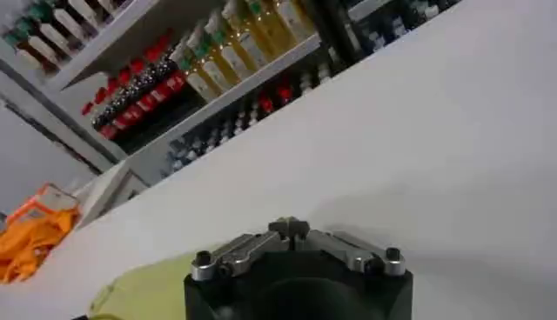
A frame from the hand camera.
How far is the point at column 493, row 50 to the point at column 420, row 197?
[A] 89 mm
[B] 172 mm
[B] 172 mm
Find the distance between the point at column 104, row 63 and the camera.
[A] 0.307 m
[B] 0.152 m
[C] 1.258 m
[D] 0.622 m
[C] 1.258 m
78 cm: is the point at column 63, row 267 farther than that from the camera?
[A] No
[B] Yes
[A] No
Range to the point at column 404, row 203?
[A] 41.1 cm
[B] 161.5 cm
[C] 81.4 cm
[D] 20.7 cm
[D] 20.7 cm
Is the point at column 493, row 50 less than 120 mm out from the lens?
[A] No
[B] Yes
[A] No
